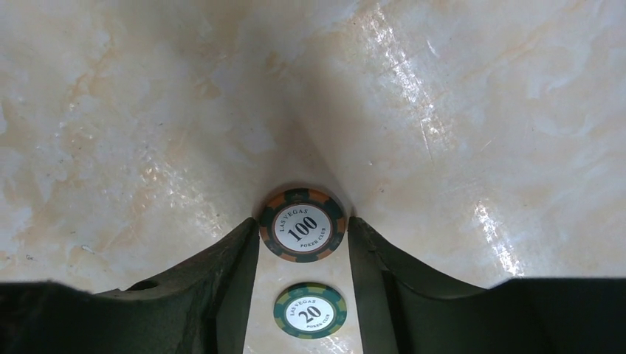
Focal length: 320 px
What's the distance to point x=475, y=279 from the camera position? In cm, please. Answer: around 17 centimeters
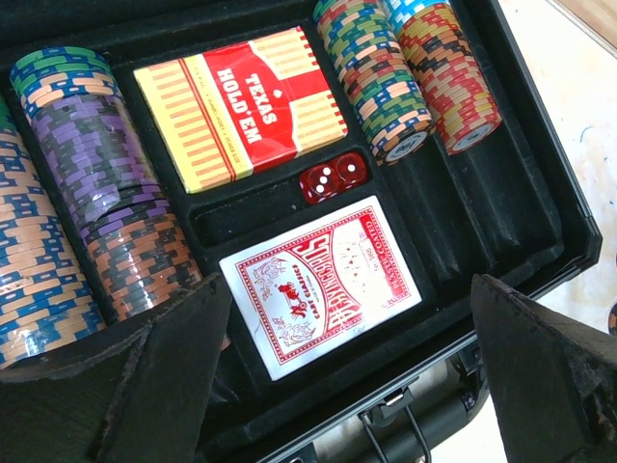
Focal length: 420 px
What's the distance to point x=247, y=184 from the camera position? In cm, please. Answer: around 22 centimeters
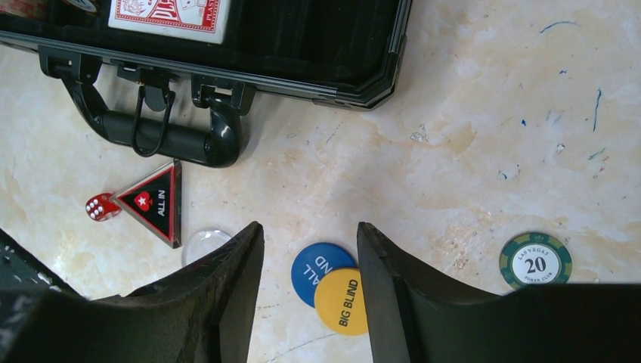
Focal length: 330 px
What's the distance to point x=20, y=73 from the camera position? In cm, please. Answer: around 28 centimeters
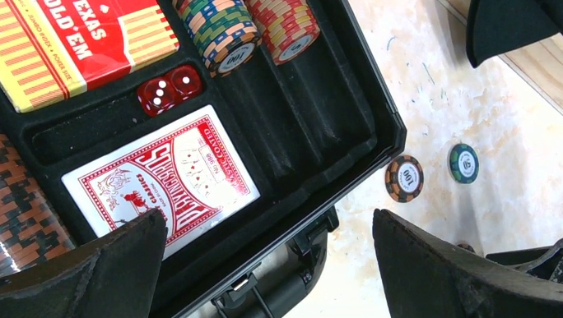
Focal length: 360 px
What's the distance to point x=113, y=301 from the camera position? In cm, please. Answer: around 10 centimeters
